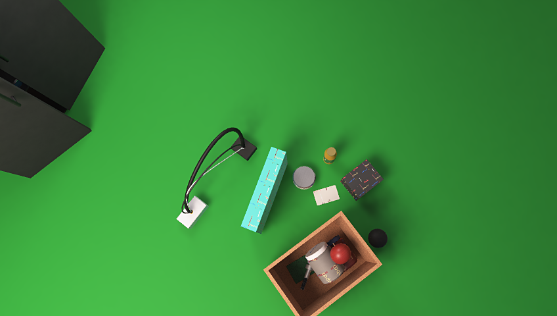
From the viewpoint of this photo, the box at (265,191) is 1.33 m away.
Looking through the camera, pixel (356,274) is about 1.34 m away.
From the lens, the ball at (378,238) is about 1.41 m away.
